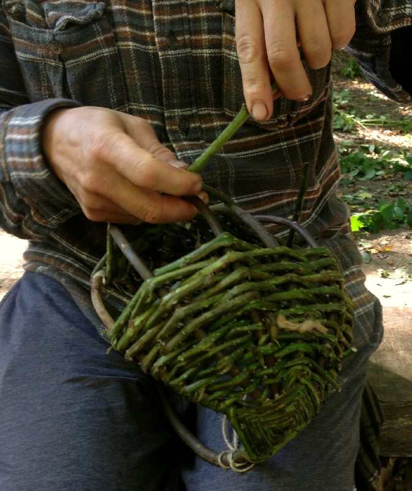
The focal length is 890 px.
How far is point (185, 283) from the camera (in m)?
0.652
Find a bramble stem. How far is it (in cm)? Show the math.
Location: (223, 137)
Edge pixels: (191, 171), (274, 83)
Size in pixels = √((274 − 191)² + (171 − 83)²) = 121 px
Actual size ≈ 9.6 cm
Depth = focal length × actual size ÷ size in pixels = 890 × 9.6 ÷ 121 = 70.6 cm
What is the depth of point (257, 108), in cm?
69.8
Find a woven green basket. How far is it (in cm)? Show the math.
Location: (230, 319)
Edge pixels: (109, 231), (337, 389)
Size in pixels = √((337 − 109)² + (389 − 231)²) = 277 px
Actual size ≈ 20.8 cm
Depth = focal length × actual size ÷ size in pixels = 890 × 20.8 ÷ 277 = 66.8 cm
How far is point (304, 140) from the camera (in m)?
0.982
